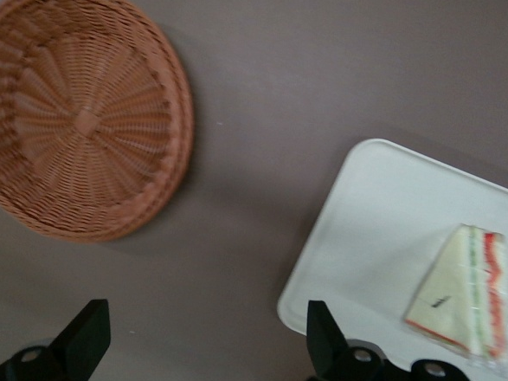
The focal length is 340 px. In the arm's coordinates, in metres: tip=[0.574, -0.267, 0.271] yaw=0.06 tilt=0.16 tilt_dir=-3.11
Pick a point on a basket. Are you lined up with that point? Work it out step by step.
Basket: at (76, 112)
Going straight down, the gripper lands at: (258, 203)
Error right in the picture ≈ -0.232 m
Error up in the picture ≈ 0.119 m
Picture right, in the arm's axes = (cos(yaw), sin(yaw)) = (cos(0.06), sin(0.06)) = (0.998, 0.060)
Picture up, in the arm's axes = (-sin(yaw), cos(yaw)) = (-0.060, 0.998)
Move = error right × picture right + error up × picture up = -0.232 × (0.998, 0.060) + 0.119 × (-0.060, 0.998) = (-0.239, 0.105) m
Target = tip + move = (0.574, -0.267) + (-0.239, 0.105) = (0.335, -0.162) m
Length of the move = √((-0.239)² + 0.105²) = 0.261 m
Lined up (within 0.02 m)? 0.261 ≥ 0.02, so no
